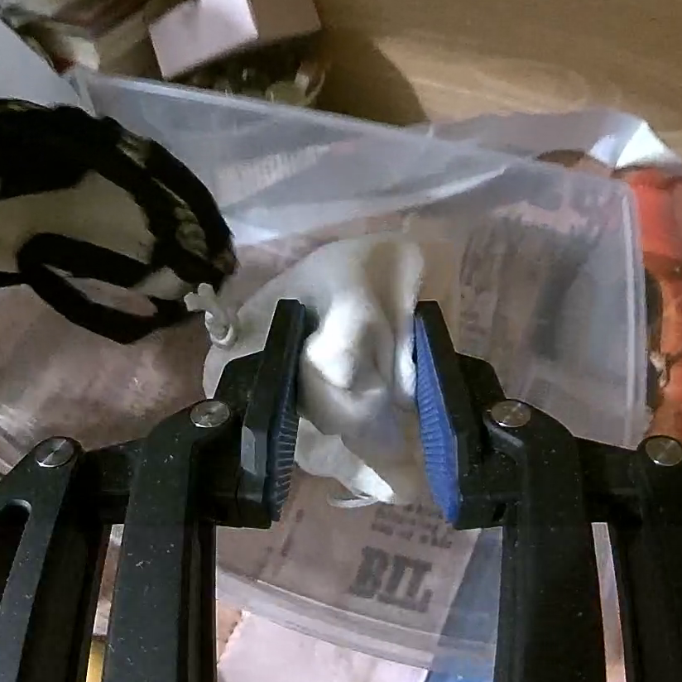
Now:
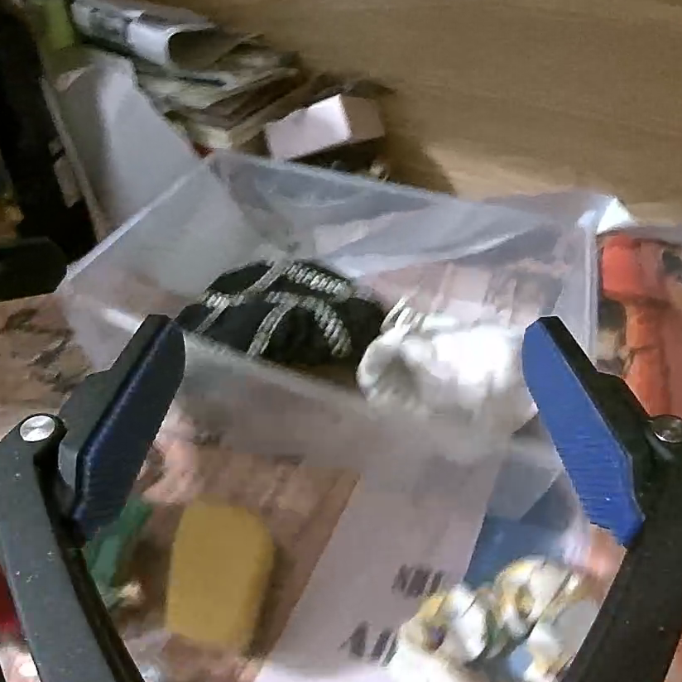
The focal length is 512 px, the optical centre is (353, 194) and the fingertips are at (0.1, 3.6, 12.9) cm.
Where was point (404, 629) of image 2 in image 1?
out of view
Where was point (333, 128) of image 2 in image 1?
[237, 24]
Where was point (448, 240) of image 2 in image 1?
[404, 179]
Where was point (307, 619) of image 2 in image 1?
out of view
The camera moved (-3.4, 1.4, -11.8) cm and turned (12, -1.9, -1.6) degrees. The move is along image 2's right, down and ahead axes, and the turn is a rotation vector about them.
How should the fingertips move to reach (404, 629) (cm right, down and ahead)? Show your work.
Same point in image 1: out of view, so can't triangulate
Depth by eye ≈ 13.9 cm
Right of the camera ≈ 1.9 cm
Down from the camera ≈ 16.3 cm
Offset = (right, down, depth) − fingertips = (1.9, 16.3, 13.9) − (0.1, 3.6, 12.9) = (1.8, 12.7, 1.0) cm
Between the fingers? no
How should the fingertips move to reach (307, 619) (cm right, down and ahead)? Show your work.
Same point in image 1: out of view, so can't triangulate
Depth by eye ≈ 15.7 cm
Right of the camera ≈ -1.9 cm
Down from the camera ≈ 17.6 cm
Offset = (right, down, depth) − fingertips = (-1.9, 17.6, 15.7) − (0.1, 3.6, 12.9) = (-2.0, 14.0, 2.8) cm
Between the fingers? no
